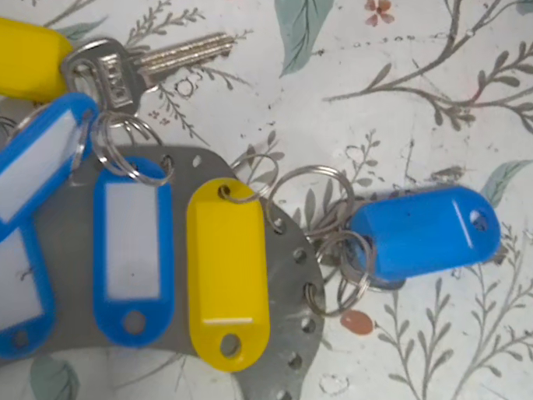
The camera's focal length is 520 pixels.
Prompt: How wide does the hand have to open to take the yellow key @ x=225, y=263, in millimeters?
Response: 22

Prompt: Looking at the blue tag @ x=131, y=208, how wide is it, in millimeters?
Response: 22

